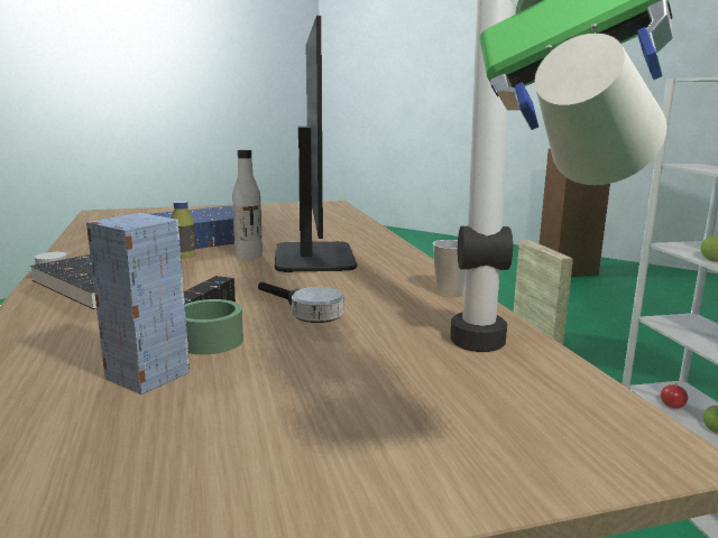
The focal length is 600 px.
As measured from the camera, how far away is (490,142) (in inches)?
31.40

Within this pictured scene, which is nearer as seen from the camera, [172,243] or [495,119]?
[172,243]

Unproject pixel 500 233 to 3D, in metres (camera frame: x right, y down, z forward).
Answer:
(0.192, -0.048, 0.816)

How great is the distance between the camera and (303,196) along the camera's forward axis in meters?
1.25

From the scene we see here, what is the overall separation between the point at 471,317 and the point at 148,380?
0.44 meters

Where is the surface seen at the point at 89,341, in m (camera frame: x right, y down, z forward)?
(-0.389, 0.104, 0.869)

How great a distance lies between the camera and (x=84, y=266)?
113.5 cm

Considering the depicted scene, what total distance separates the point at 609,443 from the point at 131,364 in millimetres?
541

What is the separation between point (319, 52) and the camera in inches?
36.93

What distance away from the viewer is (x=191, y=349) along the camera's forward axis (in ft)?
2.72

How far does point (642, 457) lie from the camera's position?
0.60 m

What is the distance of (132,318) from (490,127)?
0.51 metres

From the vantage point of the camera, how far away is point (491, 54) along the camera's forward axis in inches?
19.17

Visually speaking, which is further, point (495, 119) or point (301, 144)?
point (301, 144)

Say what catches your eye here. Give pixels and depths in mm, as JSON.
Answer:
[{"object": "monitor", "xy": [321, 250], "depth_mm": 1344}, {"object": "cup", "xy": [597, 111], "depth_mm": 397}, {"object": "bottle", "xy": [247, 210], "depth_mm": 1278}, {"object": "can", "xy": [318, 304], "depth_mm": 935}]

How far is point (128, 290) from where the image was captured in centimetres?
68.2

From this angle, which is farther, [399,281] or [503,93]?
[399,281]

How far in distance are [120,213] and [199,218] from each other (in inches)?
19.07
